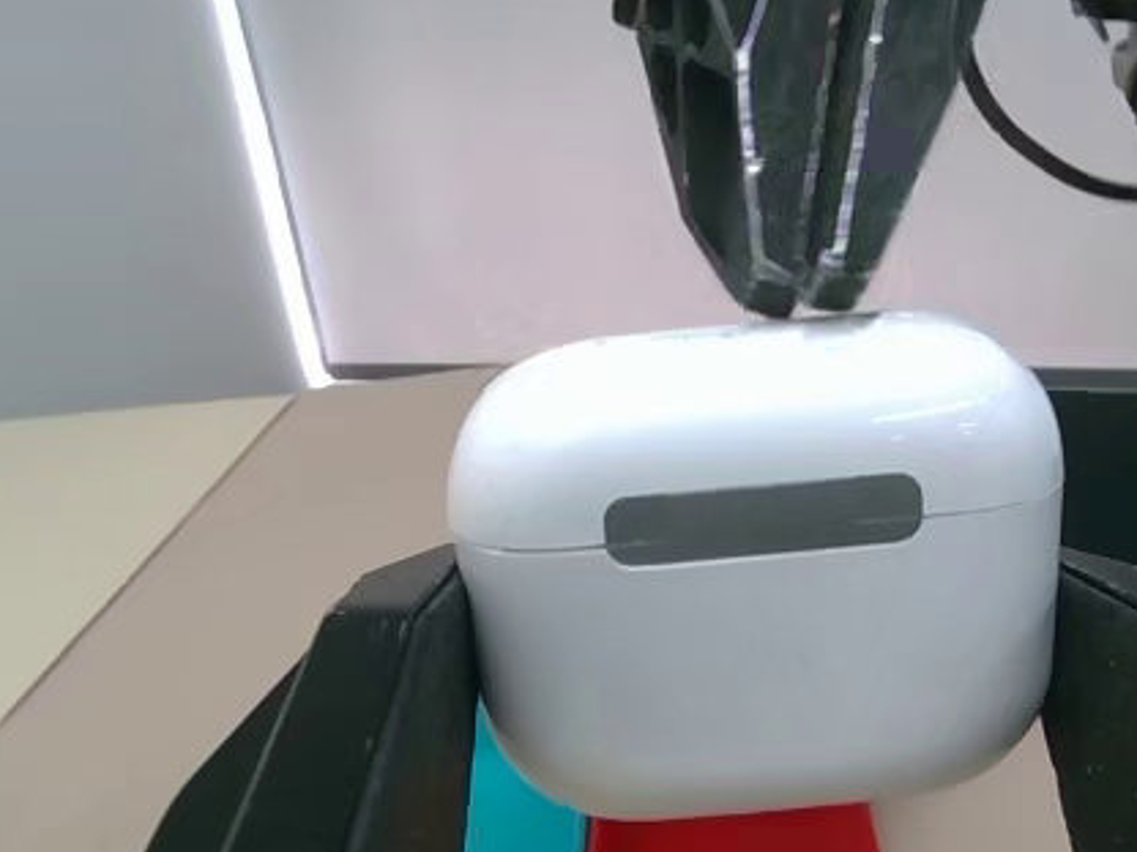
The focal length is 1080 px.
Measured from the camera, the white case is 8.4 centimeters away.
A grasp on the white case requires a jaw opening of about 4.7 centimeters.
